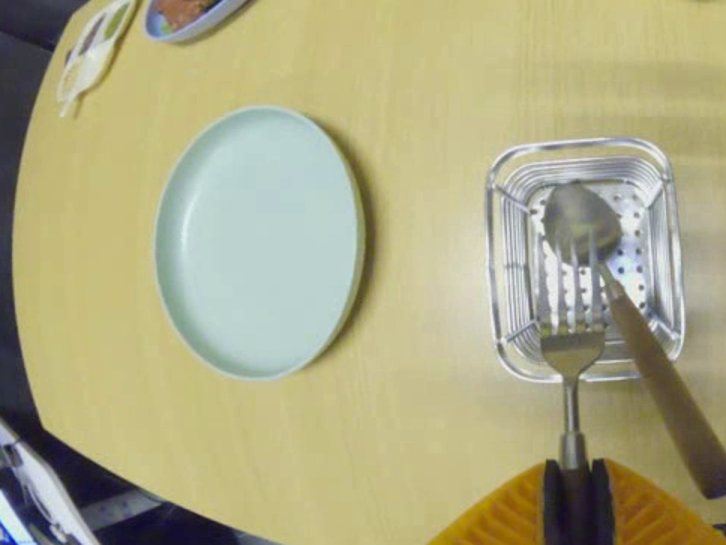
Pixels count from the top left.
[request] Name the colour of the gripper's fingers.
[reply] Orange
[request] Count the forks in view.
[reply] There is one fork.
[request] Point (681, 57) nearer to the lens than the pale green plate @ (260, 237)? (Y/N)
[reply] Y
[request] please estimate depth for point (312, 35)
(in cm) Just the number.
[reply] 35.6
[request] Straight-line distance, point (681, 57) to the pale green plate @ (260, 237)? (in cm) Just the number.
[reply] 32.4
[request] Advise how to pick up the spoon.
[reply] Grip it by its handle.
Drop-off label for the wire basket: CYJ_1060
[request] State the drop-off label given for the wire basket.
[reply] CYJ_1060
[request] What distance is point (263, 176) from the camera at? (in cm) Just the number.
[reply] 35.7
